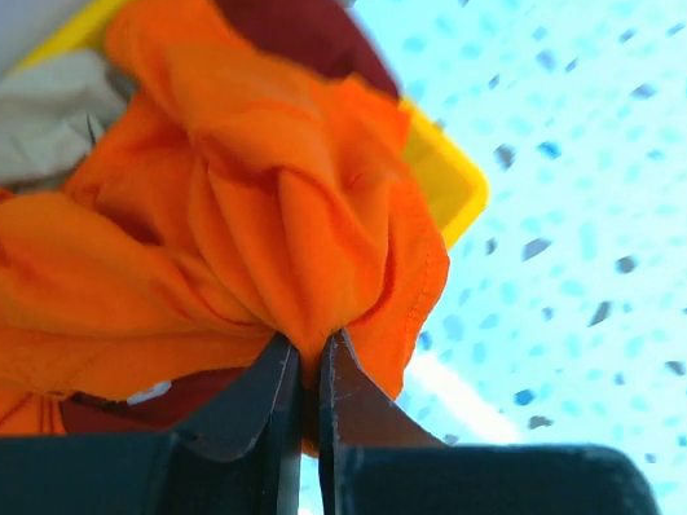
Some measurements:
Q: The spot at 431,22 and the spot at 564,0: distance (millimetres)?
A: Best guess: 119 mm.
Q: At what distance from the camera does the spot at 97,34 appear (millimetres)?
A: Around 281 mm.
Q: Between the spot at 647,408 and the spot at 291,179, what's the distance (millimetres)?
A: It comes to 386 mm.
Q: quick q: the spot at 431,22 farther from cam than the spot at 291,179? (yes/no)
A: yes
Q: distance camera the spot at 647,408
Give it in millimetres.
A: That's 392 mm.
Q: distance from camera to the spot at 505,185 (millimetres)?
A: I'd say 383 mm.
Q: Give me the range from the camera to the spot at 569,228. Give it in millimetres.
A: About 390 mm.
